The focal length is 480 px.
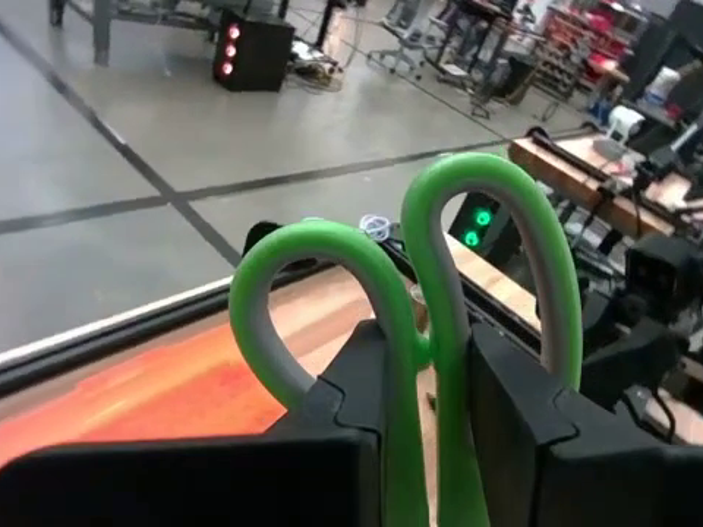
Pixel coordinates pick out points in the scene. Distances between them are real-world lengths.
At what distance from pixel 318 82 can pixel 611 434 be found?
15.301 feet

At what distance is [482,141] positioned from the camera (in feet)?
14.877

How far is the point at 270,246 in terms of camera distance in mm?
101

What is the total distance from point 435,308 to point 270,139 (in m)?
3.170

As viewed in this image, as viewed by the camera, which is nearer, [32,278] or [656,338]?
[656,338]

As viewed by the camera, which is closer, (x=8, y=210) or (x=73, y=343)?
(x=73, y=343)

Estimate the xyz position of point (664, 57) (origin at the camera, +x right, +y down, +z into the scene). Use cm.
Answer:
(186.2, -123.0, 264.6)

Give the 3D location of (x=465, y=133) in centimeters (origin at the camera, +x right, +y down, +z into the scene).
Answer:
(111.0, -126.1, 453.4)

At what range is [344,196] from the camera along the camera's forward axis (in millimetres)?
2813

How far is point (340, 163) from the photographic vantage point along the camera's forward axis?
3.184 metres

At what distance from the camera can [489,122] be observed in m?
4.962

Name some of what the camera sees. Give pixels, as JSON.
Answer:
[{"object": "green-handled scissors", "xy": [428, 290]}]

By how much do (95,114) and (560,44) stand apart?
14.329 feet

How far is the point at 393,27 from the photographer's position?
17.648ft

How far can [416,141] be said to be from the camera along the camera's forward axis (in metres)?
3.997

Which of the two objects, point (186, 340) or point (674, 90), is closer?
point (186, 340)

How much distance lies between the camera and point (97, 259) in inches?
71.86

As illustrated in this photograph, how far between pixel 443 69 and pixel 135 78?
3.365m
